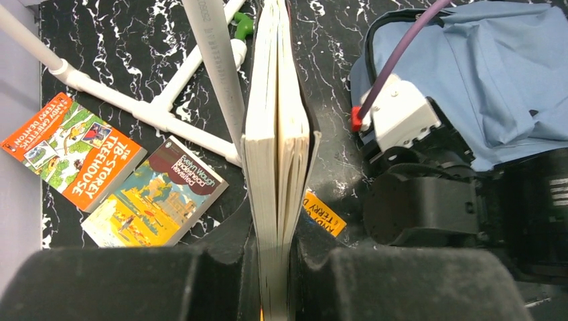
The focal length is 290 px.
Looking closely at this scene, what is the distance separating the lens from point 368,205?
0.791ft

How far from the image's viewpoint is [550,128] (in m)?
0.414

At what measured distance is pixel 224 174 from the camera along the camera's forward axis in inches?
19.15

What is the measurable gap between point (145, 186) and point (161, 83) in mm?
207

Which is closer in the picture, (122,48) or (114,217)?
(114,217)

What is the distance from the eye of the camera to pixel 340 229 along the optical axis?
0.436 metres

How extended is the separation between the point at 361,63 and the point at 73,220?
53.3cm

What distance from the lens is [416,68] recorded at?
0.449 m

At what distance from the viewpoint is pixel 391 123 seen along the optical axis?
0.263m

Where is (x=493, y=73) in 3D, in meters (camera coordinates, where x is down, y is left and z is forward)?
(-0.138, -0.331, 0.440)

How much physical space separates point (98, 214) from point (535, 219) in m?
0.517

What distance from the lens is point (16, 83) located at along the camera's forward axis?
0.531m

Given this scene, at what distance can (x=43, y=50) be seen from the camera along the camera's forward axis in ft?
1.493

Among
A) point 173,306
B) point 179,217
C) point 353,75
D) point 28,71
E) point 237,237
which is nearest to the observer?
point 173,306

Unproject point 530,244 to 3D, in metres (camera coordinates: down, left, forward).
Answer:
(0.053, -0.163, 0.185)

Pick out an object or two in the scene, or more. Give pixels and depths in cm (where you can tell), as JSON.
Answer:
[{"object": "slanted white pipe", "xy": [214, 67], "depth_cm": 23.4}, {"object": "upright book", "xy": [275, 148]}]

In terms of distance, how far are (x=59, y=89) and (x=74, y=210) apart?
24.3cm

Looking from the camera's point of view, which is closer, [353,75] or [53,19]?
[353,75]
